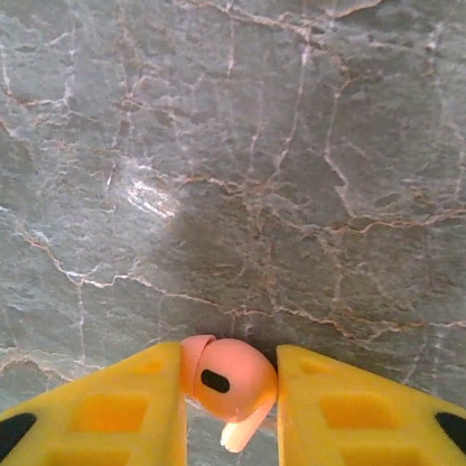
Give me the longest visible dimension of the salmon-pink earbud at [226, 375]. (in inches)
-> 0.9 in
